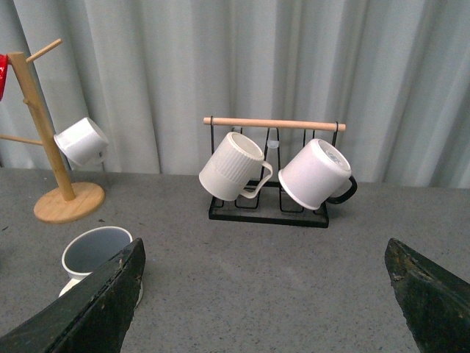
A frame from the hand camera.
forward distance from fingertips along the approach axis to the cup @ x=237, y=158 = 349 millimetres
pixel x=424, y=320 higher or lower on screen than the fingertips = lower
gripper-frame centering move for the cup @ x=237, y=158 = left: 6 millimetres / down: 136 millimetres
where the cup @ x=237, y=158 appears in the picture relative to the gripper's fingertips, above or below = above
